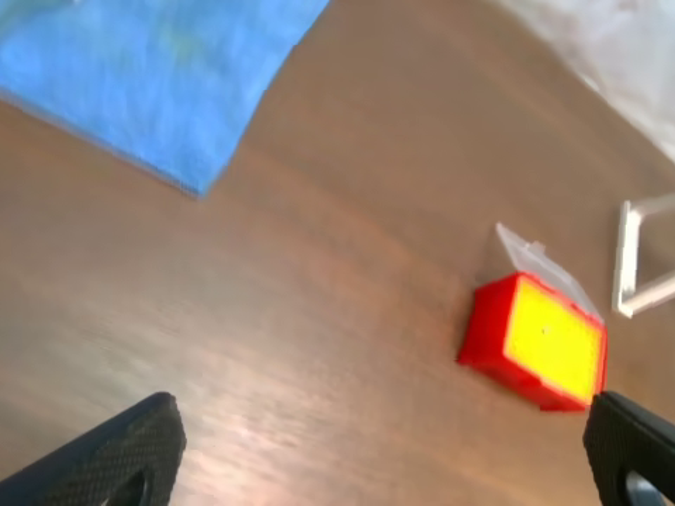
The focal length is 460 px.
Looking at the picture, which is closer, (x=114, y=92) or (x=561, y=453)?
(x=114, y=92)

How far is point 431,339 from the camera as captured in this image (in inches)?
15.87

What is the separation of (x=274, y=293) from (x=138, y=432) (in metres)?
0.264

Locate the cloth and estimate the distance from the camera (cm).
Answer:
[131, 70], 35.1 cm

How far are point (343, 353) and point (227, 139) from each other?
193 mm

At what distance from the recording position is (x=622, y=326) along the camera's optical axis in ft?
1.767

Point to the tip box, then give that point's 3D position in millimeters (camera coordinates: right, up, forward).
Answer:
[537,342], at (173, -77, 380)

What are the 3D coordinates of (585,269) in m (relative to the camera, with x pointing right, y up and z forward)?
(0.306, -0.020, 0.538)

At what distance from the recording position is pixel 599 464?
82 millimetres

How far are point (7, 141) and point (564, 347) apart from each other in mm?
449

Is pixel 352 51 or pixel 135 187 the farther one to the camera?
pixel 352 51

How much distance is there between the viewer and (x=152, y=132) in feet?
1.133

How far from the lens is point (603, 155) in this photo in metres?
0.634

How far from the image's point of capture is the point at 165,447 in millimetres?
97

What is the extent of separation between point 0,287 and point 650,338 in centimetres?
66.9

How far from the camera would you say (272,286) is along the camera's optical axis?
35.3 centimetres

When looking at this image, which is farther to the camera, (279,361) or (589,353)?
(589,353)

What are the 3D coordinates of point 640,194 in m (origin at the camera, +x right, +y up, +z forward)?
(0.455, 0.088, 0.648)

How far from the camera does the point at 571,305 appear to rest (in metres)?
0.410
